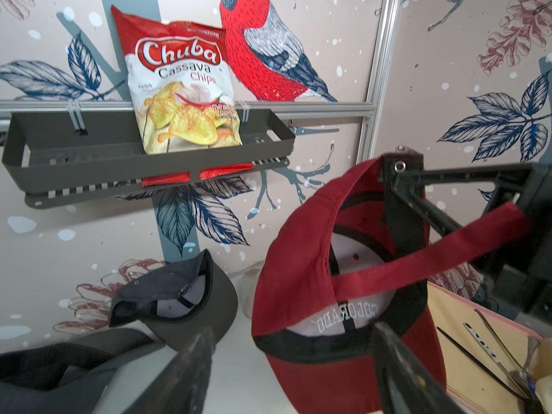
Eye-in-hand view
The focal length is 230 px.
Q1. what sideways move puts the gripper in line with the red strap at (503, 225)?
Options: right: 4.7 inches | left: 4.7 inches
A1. right: 4.7 inches

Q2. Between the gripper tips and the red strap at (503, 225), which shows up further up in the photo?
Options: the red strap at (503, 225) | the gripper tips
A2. the red strap at (503, 225)

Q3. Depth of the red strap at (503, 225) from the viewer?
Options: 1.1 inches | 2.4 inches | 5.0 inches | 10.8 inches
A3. 5.0 inches

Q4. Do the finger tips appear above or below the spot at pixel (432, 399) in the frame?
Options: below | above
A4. above

